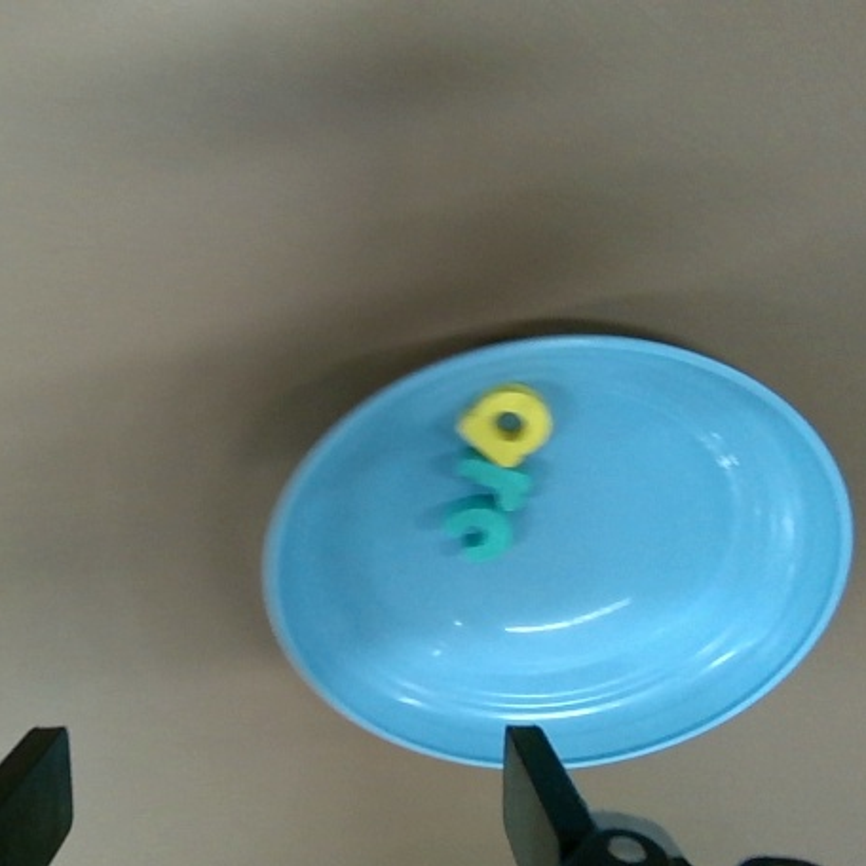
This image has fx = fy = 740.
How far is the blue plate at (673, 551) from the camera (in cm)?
24.2
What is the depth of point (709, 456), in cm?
24.0
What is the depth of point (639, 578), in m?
0.272
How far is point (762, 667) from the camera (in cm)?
27.1
